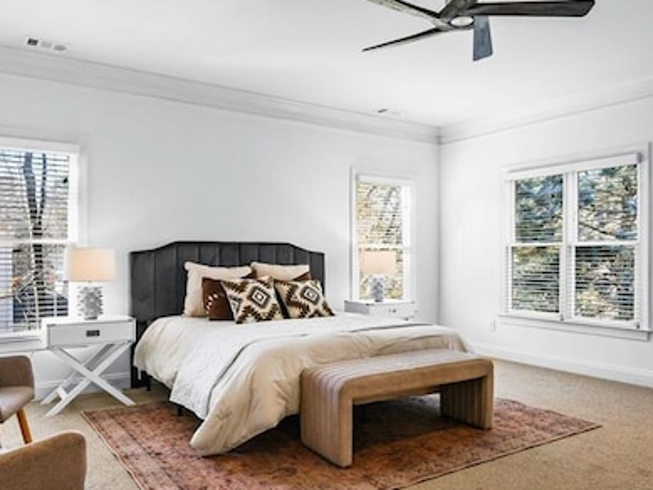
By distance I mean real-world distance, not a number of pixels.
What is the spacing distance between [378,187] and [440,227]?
38.8 inches

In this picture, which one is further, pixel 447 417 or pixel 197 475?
pixel 447 417

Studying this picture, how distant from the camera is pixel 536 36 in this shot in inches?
160

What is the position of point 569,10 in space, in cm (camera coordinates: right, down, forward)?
(123, -118, 293)

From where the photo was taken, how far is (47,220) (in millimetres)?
4650

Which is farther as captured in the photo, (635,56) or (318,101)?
(318,101)

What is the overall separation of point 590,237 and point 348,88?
2.68 meters

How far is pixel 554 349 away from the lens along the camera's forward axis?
5715 millimetres

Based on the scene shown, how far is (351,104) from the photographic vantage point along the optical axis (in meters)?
5.94

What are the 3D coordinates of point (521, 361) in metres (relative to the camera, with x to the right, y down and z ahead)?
(2.03, 1.22, 6.01)

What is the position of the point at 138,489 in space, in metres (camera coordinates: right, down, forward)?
(-0.92, 1.20, 2.86)

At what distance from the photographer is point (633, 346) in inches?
199

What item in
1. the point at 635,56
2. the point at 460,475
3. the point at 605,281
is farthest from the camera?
the point at 605,281

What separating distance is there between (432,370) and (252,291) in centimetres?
168

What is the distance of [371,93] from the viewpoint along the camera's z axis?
18.1 ft

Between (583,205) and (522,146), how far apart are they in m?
0.92

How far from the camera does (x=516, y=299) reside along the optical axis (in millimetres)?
6118

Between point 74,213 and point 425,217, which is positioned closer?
point 74,213

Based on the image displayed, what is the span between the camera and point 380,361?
3.57m

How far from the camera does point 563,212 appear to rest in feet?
18.6

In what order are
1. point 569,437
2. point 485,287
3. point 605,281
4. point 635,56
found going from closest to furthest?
point 569,437, point 635,56, point 605,281, point 485,287

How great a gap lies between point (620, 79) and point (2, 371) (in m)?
5.16

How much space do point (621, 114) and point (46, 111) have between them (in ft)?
16.0
